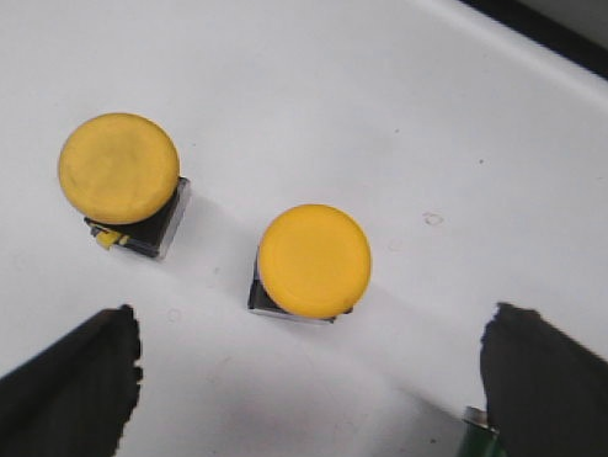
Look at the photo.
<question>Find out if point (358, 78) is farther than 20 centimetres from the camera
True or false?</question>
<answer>true</answer>
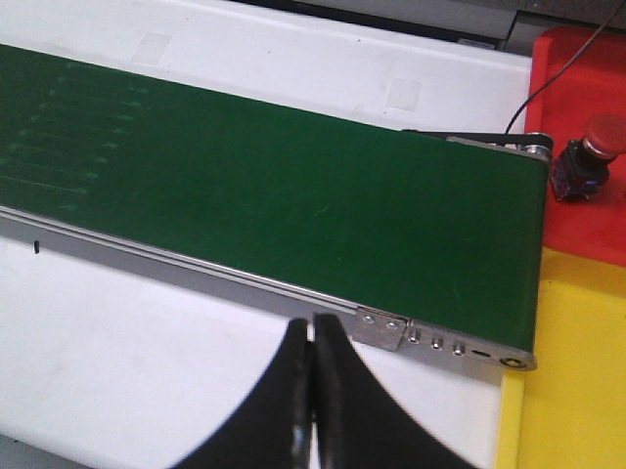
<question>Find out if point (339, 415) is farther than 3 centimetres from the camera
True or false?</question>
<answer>true</answer>
